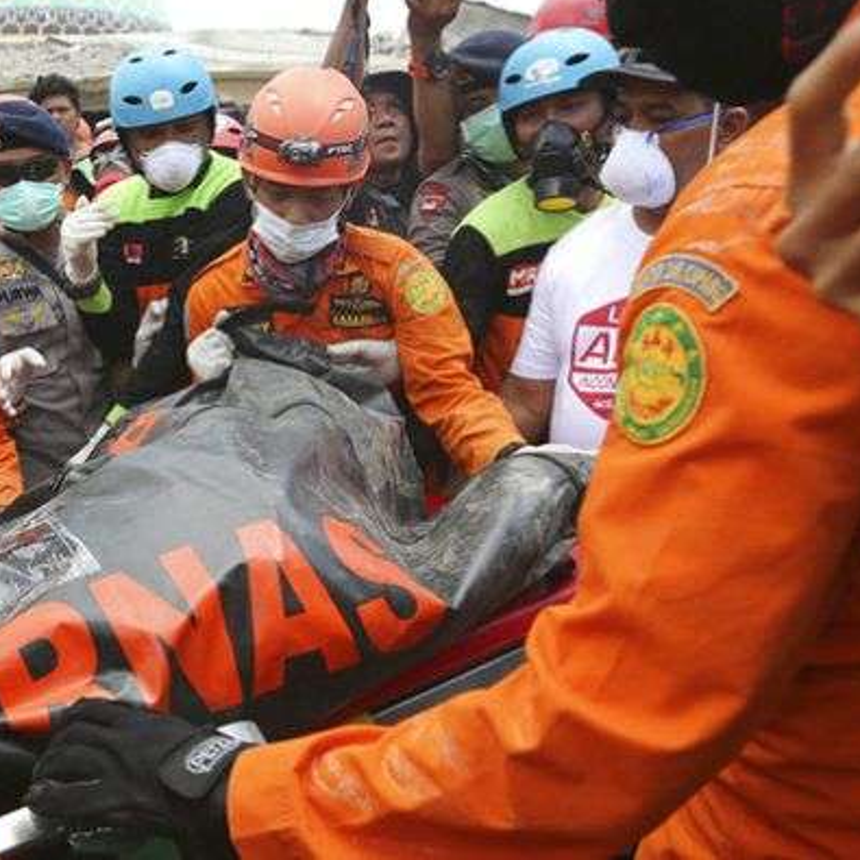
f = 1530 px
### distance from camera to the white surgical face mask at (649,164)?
7.6ft

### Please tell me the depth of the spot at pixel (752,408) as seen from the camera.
3.8ft

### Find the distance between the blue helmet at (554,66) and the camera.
9.4ft

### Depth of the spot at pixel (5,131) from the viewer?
10.2ft

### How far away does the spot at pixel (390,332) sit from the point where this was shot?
8.5ft

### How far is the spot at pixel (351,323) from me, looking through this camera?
8.6ft

